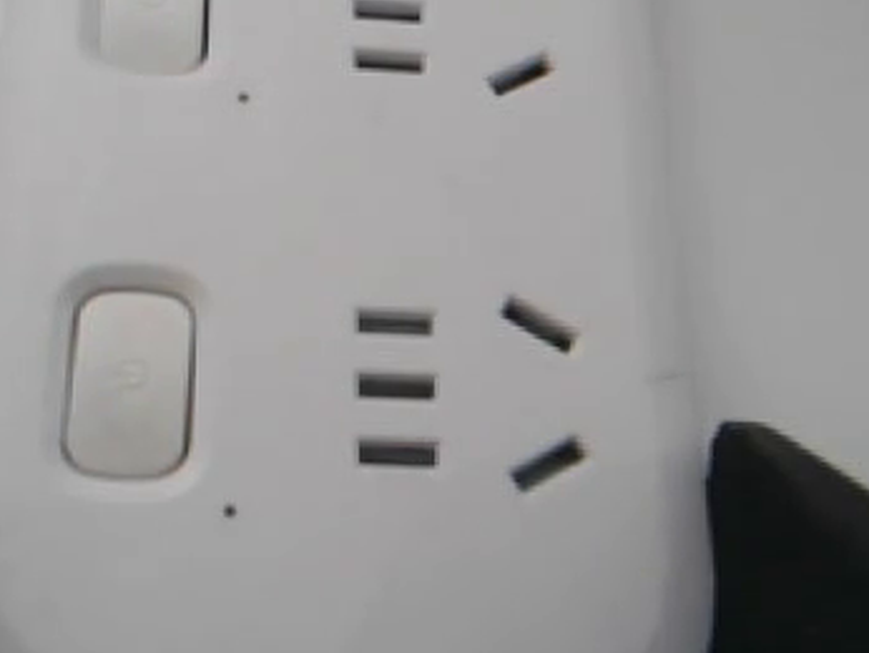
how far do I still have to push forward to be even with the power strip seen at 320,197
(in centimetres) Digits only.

1.2

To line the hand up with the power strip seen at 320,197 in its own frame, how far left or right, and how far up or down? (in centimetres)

left: 0.1, up: 3.4

